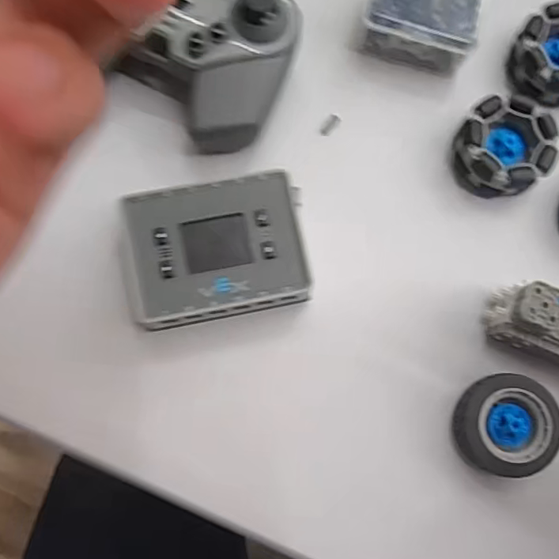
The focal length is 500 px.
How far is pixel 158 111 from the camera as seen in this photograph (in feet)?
1.122

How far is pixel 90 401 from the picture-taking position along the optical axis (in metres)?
0.293

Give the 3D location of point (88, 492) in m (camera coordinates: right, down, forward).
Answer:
(-0.187, 0.209, 0.471)

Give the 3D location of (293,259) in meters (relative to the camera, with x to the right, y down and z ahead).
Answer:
(0.008, -0.010, 0.289)

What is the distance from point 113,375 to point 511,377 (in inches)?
9.48

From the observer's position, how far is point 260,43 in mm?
309

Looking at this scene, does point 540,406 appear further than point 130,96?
No

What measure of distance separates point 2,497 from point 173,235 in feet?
2.645

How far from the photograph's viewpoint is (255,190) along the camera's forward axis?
29.6cm

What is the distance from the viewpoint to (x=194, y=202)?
11.55 inches

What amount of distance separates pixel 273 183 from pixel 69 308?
0.141 meters

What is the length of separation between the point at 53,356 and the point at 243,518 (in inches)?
5.83

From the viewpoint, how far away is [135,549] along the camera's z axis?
0.475m

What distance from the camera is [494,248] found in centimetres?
32.8

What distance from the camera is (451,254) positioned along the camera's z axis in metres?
0.325

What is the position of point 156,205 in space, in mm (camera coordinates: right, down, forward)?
(-70, -41, 291)

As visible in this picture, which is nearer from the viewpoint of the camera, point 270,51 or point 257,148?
point 270,51

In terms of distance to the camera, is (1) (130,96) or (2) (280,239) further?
(1) (130,96)

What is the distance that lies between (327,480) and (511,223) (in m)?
0.207

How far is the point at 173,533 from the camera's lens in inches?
19.43

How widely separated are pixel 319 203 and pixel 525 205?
139 millimetres
